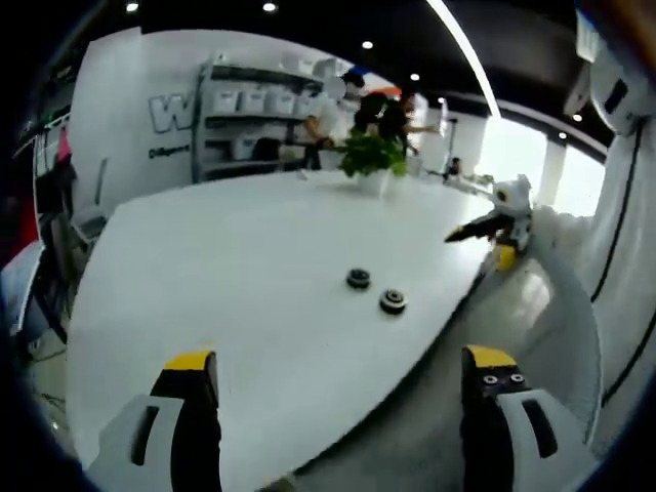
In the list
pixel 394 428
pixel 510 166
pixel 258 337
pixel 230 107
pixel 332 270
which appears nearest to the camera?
pixel 394 428

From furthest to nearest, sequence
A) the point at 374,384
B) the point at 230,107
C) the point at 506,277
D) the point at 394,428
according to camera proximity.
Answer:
the point at 230,107 → the point at 506,277 → the point at 374,384 → the point at 394,428

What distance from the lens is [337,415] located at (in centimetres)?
18.6

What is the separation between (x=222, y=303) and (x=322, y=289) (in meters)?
0.183

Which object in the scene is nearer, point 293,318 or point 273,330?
point 273,330

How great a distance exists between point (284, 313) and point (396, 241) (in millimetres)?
473

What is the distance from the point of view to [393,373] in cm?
24.5

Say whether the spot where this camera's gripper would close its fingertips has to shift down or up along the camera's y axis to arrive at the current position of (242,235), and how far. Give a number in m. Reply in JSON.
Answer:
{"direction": "up", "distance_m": 0.104}

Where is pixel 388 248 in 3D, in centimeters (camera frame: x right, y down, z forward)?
(15.8, -0.8, 62.6)

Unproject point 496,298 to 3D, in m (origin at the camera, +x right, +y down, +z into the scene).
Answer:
(0.270, 0.079, 0.285)

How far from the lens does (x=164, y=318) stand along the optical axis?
0.840 ft

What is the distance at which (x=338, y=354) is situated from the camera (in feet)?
0.882

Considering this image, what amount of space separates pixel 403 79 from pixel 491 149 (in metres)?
2.531

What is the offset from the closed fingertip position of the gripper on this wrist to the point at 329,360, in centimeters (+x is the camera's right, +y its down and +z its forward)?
(-1.1, 8.3, 14.3)

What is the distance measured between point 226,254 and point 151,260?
7.98 inches

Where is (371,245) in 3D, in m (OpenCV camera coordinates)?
(0.107, -0.017, 0.634)

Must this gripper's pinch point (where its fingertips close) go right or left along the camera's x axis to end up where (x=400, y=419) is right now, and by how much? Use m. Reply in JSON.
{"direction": "right", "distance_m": 0.069}

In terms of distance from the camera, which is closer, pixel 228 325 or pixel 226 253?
pixel 228 325

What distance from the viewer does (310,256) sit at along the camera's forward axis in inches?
20.53

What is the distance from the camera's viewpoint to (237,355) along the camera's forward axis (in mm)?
238

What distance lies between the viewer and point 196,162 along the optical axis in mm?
1737

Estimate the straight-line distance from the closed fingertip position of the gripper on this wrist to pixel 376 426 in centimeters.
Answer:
14.8

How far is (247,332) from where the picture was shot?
0.910 feet

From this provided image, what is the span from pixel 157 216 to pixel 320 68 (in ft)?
7.474

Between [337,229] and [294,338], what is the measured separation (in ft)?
1.595

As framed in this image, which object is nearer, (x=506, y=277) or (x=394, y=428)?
(x=394, y=428)

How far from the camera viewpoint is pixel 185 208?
77.5 centimetres
